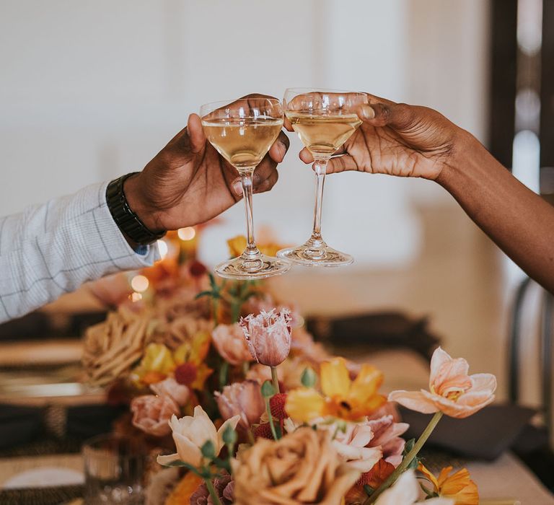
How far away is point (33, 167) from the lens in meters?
5.38

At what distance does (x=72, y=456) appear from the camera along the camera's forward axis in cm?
126

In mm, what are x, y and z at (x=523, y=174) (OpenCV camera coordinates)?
(2945, -936, 8570)

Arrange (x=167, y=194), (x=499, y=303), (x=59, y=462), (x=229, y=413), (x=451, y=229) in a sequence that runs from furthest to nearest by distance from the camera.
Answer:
(x=451, y=229) → (x=499, y=303) → (x=59, y=462) → (x=167, y=194) → (x=229, y=413)

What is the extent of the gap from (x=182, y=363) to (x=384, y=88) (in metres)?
4.82

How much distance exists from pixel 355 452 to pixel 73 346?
1.34 m

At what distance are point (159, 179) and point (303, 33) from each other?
477cm

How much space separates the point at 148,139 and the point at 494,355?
120 inches

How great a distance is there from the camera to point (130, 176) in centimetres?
109

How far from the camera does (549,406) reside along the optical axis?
6.39 ft

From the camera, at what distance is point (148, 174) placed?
1.00m

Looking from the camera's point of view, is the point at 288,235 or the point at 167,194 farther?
the point at 288,235

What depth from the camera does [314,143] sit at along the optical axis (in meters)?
0.95

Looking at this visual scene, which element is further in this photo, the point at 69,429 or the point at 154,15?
the point at 154,15

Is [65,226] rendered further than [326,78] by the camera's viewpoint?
No

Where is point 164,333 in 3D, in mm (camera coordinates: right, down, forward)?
(-172, 124, 1097)

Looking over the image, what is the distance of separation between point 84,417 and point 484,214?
82 centimetres

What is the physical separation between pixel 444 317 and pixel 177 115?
97.9 inches

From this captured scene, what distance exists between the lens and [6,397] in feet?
4.77

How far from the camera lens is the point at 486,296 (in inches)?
198

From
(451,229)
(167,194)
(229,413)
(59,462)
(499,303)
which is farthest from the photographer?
(451,229)

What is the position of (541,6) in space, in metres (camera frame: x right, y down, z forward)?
(3.06, -2.84, 8.30)

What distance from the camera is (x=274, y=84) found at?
5.52 metres
